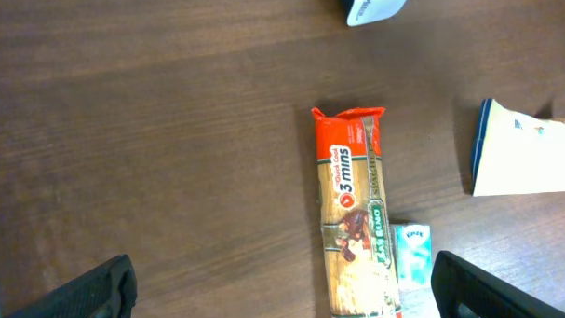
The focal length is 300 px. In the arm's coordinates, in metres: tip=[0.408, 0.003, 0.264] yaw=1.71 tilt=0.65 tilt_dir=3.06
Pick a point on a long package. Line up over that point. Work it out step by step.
Long package: pixel (356, 228)
Going straight down, the gripper lands at: (245, 231)
Gap right in the image ≈ 0.126 m
Gap up in the image ≈ 0.005 m
Image right, in the arm's axes = (cos(yaw), sin(yaw)) = (cos(1.71), sin(1.71)) = (-0.139, 0.990)
Image up, in the arm's axes = (-sin(yaw), cos(yaw)) = (-0.990, -0.139)
Move = gap right × image right + gap up × image up = 0.126 × (-0.139, 0.990) + 0.005 × (-0.990, -0.139) = (-0.022, 0.124) m
Target = tip + move = (0.408, 0.003) + (-0.022, 0.124) = (0.386, 0.127) m
Distance to move = √((-0.022)² + 0.124²) = 0.126 m
Already lined up (within 0.02 m)? 0.126 ≥ 0.02, so no
